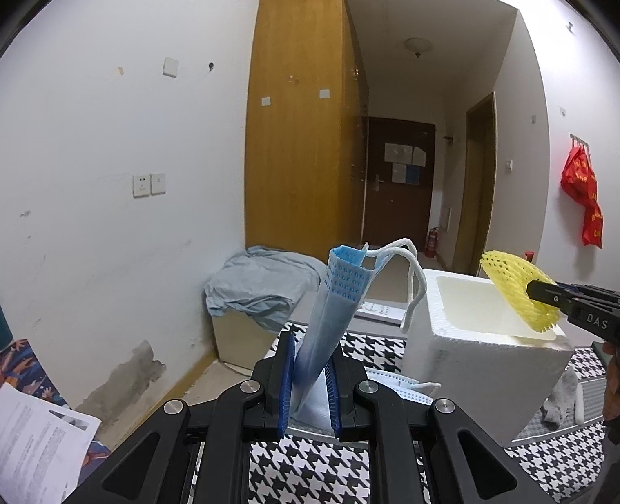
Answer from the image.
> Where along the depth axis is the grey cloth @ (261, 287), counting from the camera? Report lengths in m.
Approx. 1.179 metres.
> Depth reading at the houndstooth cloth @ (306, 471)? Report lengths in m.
Approx. 0.188 metres.
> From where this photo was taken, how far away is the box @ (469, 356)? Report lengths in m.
Approx. 0.168 metres.
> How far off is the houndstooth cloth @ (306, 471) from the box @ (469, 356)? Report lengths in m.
Approx. 0.200 metres.
